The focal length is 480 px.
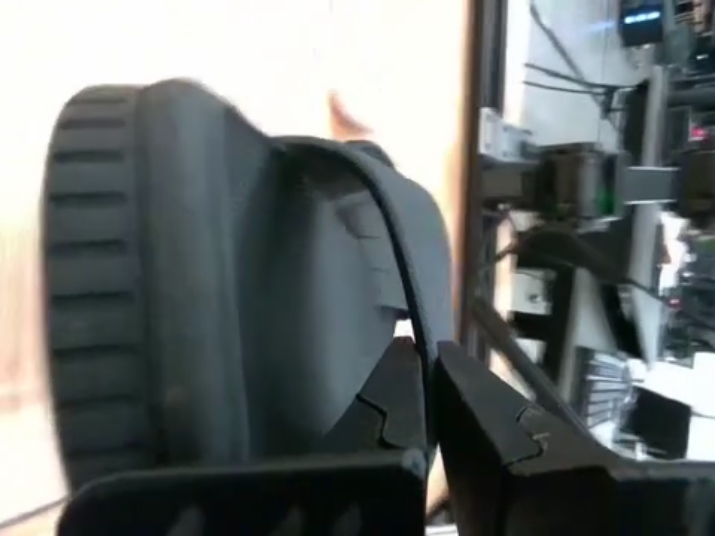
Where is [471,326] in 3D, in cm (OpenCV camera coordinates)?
(13.2, 6.8, 54.7)

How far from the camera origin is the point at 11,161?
0.162 m

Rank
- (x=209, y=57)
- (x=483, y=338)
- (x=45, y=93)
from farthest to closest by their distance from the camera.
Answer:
(x=483, y=338) > (x=209, y=57) > (x=45, y=93)

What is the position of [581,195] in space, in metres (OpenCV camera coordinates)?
(0.225, -0.072, 0.470)

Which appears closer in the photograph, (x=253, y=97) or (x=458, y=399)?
(x=458, y=399)

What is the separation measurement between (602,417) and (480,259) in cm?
50.6

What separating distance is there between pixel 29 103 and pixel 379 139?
0.841ft

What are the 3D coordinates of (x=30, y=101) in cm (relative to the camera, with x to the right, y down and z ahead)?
(-10.8, -5.5, 16.5)

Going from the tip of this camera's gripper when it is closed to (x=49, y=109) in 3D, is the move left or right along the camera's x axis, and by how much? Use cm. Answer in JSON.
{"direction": "left", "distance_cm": 12.1}

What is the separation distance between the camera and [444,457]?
89 millimetres

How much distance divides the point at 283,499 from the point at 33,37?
18.9 centimetres

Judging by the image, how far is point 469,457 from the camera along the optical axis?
0.074 m

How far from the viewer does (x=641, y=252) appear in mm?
793

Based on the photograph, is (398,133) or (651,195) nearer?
(398,133)

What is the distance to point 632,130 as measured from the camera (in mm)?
909

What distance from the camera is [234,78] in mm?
229

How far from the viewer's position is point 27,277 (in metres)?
0.168

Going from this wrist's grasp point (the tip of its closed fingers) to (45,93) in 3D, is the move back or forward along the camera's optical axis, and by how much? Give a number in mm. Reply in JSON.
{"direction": "forward", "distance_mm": 60}

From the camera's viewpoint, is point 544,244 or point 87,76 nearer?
point 87,76

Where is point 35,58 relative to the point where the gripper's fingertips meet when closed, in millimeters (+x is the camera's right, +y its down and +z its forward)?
(-123, -90, 57)

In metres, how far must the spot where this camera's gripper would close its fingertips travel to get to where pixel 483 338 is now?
0.479

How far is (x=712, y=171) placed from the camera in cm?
39.1

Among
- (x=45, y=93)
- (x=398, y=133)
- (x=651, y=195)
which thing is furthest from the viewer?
(x=651, y=195)

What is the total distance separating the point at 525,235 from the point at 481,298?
9.9 cm

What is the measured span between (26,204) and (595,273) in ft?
2.827

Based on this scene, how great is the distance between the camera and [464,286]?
541 mm

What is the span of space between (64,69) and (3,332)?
0.092 m
